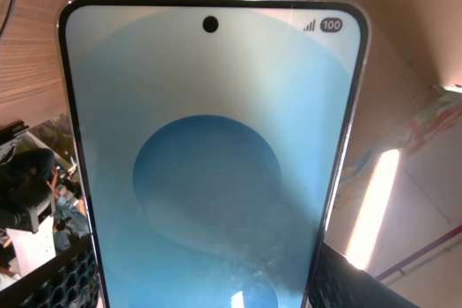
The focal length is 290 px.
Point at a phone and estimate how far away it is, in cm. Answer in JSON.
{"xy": [212, 80], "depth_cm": 6.8}
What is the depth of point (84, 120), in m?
0.072
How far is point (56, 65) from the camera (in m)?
0.521
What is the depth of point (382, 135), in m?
0.923
